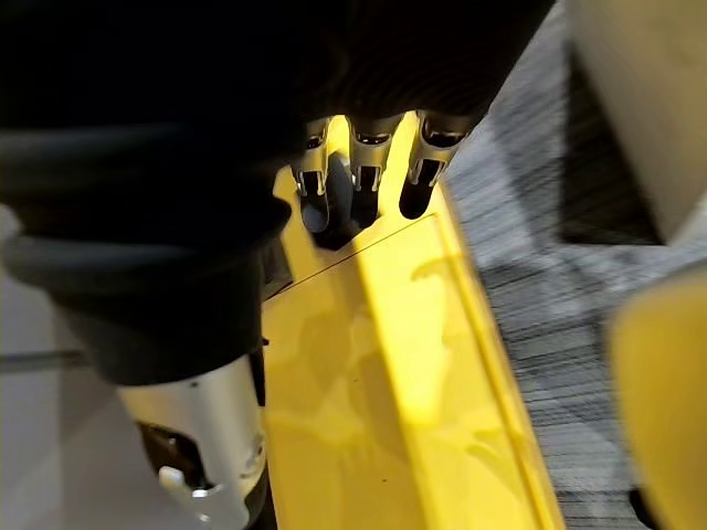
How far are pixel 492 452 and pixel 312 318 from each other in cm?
30.9

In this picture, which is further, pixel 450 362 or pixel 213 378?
pixel 450 362

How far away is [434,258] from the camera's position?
418 millimetres

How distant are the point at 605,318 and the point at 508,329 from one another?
0.442 ft

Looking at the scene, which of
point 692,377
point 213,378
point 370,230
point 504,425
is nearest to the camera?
point 213,378

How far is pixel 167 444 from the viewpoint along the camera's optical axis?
74mm

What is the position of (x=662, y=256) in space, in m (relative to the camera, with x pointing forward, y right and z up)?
(0.448, 0.431, 0.031)

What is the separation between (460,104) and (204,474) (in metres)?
0.106

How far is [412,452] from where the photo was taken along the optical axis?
0.439 meters

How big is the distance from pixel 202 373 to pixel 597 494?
2.191 feet

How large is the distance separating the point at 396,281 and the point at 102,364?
0.404 m

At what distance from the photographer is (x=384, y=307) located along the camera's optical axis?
0.461 metres

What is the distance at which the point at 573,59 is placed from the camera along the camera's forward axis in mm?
505

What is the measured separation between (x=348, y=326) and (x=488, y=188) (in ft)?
1.138

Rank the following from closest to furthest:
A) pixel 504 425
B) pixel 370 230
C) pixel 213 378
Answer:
pixel 213 378
pixel 504 425
pixel 370 230

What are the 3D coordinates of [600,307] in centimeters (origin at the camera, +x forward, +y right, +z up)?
(49.2, 37.8, -4.2)

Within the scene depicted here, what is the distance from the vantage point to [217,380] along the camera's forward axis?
69 millimetres

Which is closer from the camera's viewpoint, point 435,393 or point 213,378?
point 213,378

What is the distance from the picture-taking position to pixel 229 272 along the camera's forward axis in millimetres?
62

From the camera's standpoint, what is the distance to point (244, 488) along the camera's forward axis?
3.44 inches

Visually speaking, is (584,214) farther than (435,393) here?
Yes

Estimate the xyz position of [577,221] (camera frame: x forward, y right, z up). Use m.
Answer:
(0.507, 0.353, 0.088)

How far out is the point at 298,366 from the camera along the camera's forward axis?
22.43 inches
